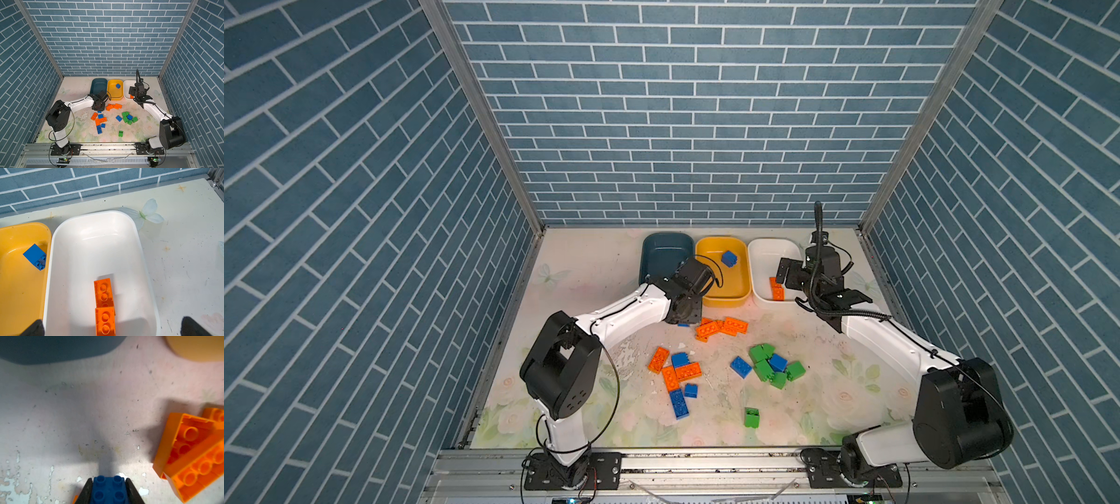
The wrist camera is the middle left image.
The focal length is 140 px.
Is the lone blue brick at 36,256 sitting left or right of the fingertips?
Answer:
Left.
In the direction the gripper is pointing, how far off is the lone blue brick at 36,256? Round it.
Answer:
8 in.
